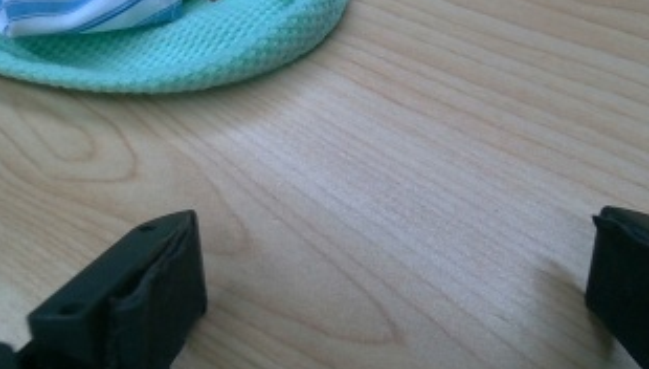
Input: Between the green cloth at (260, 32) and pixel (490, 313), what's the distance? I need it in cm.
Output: roughly 9.2 cm
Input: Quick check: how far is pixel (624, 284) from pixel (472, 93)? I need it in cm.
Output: roughly 6.8 cm
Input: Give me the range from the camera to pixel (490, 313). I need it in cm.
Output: roughly 9.7 cm
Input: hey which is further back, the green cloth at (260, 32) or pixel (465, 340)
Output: the green cloth at (260, 32)
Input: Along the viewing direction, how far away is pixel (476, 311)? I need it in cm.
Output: roughly 9.7 cm
